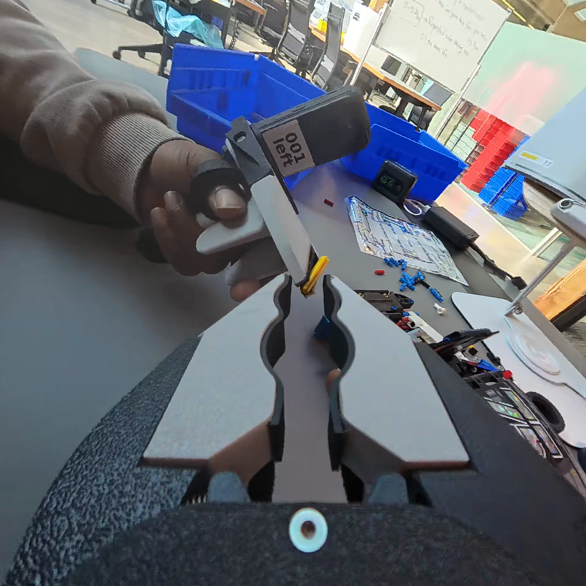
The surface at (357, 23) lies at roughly 150.0 in from the camera.
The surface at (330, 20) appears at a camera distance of 121.0 in.
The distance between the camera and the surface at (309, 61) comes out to 163.4 in.
